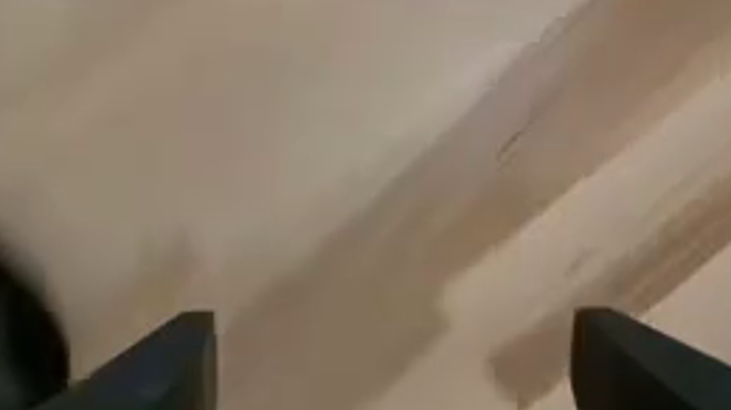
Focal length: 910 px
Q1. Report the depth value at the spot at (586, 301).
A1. Along the camera's viewing axis, the spot at (586, 301) is 28 cm out.

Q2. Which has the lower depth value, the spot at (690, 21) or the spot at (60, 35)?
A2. Comparing the spot at (690, 21) and the spot at (60, 35), the smaller distance from the camera belongs to the spot at (60, 35).

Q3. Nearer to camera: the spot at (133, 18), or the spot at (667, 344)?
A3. Out of the spot at (133, 18) and the spot at (667, 344), closest to the camera is the spot at (667, 344).

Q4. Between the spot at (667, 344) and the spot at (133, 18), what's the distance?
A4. The spot at (133, 18) lies at a distance from the spot at (667, 344) of about 19 cm.

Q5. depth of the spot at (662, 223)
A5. The distance between the lens and the spot at (662, 223) is 28 cm.

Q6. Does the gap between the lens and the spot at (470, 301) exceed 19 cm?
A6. yep

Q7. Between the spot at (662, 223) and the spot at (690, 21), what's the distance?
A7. The real-world distance between the spot at (662, 223) and the spot at (690, 21) is approximately 6 cm.

